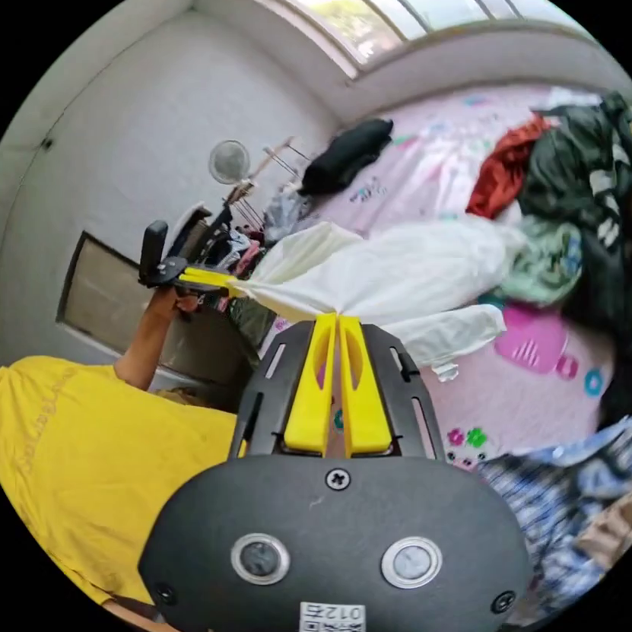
depth of the surface at (370,176) relative to the surface at (483,440), how much more
A: 59.6 centimetres
B: 39.1 centimetres
C: 25.6 centimetres
A: 59.6 centimetres
Tell which is farther away: the surface at (236,384) or the surface at (500,410).
A: the surface at (500,410)
B: the surface at (236,384)
B: the surface at (236,384)
Need depth of the surface at (277,422) from the camera.
A: 1.1 centimetres
B: 6.4 centimetres
C: 3.5 centimetres
D: 1.9 centimetres
B: 6.4 centimetres
Between the surface at (370,176) and the surface at (311,189), how far is it?
A: 14.5 centimetres
B: 23.1 centimetres
C: 9.1 centimetres
D: 36.8 centimetres
D: 36.8 centimetres
Depth comparison between the surface at (311,189) and the surface at (372,149): which is farther?
A: the surface at (311,189)
B: the surface at (372,149)
A: the surface at (311,189)
